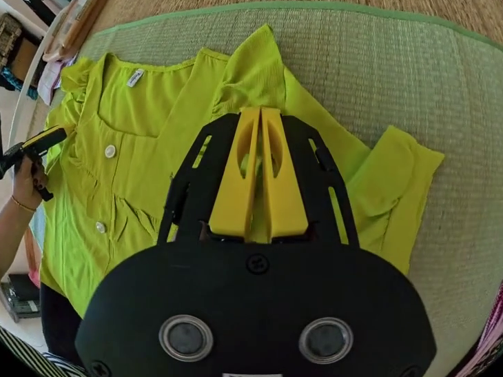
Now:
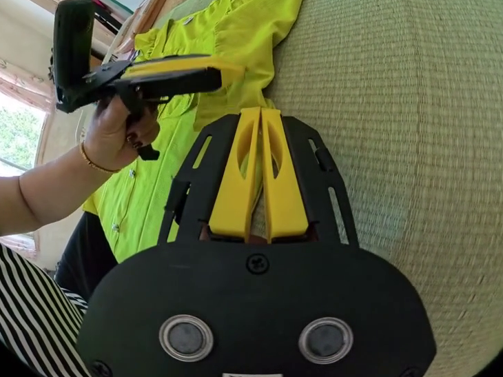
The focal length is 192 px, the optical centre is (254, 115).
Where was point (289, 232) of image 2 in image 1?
on the gripper
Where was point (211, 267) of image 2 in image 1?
on the gripper
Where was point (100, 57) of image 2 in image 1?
[33, 40]
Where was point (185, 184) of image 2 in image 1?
on the gripper
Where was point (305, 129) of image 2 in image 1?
on the gripper
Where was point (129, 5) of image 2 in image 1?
out of view
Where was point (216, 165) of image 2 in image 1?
on the gripper
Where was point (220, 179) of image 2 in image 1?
on the gripper
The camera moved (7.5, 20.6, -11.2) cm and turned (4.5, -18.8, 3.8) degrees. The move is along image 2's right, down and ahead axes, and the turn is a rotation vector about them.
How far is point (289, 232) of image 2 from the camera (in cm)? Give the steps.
Same point in image 1: it moves with the camera, so can't triangulate
Estimated depth ≈ 5.8 cm
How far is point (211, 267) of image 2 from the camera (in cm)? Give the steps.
Same point in image 1: it moves with the camera, so can't triangulate
Estimated depth ≈ 4.3 cm
